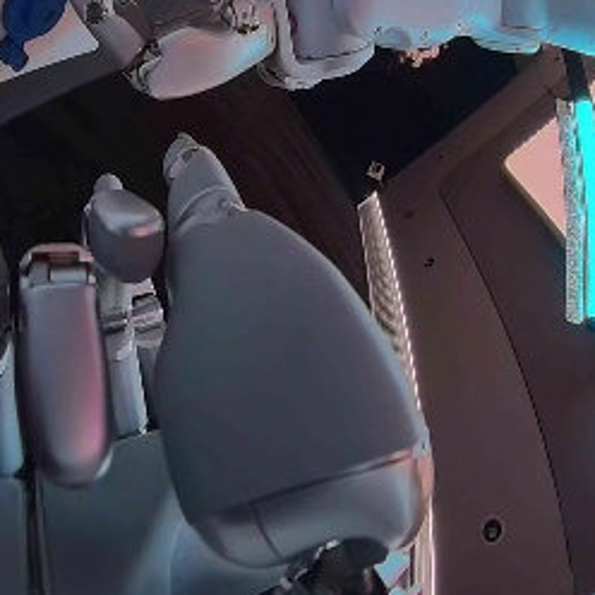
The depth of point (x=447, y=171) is 2.70 metres.
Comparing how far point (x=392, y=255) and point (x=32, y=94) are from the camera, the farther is point (x=392, y=255).
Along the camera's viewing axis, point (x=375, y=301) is 2.46 metres out.
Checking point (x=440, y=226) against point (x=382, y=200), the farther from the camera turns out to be point (x=382, y=200).
